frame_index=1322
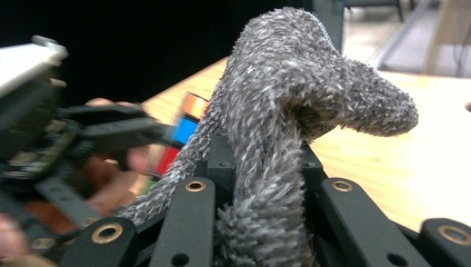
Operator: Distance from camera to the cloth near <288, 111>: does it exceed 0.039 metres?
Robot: yes
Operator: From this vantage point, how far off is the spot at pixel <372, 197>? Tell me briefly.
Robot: The camera is 0.246 metres from the spot at pixel <372, 197>.
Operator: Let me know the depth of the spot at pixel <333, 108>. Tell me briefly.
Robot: Its depth is about 0.078 metres.
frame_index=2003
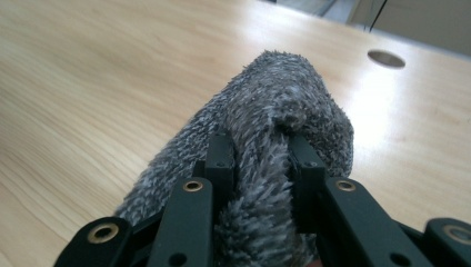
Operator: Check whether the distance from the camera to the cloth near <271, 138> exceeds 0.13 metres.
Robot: no
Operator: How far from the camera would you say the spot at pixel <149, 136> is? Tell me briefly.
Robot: Close to 0.190 metres.
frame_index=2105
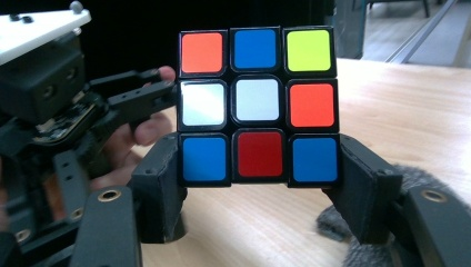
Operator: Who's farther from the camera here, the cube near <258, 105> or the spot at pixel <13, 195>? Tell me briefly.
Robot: The spot at pixel <13, 195>, I'd say.
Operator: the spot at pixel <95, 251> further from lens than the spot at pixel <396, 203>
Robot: no
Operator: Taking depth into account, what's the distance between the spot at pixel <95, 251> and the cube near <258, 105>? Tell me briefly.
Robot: Around 0.063 metres.
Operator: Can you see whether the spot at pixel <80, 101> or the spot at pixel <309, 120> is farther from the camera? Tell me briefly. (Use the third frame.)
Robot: That would be the spot at pixel <80, 101>.
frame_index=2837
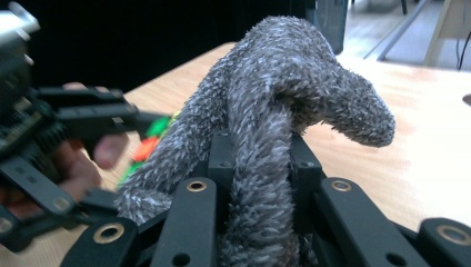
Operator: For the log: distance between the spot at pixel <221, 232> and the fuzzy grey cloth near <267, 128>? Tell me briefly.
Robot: approx 0.036 metres
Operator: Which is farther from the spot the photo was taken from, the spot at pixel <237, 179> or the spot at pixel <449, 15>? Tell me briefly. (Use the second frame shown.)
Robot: Looks like the spot at pixel <449, 15>.
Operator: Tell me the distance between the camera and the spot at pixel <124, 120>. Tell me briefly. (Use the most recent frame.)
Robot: Close to 0.169 metres.
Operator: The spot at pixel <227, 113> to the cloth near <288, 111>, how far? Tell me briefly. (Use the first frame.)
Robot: Just about 0.023 metres.
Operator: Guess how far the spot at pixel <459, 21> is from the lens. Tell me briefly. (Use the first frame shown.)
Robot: About 1.145 metres.
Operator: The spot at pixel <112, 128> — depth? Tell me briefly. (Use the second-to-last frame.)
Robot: 0.164 metres from the camera.
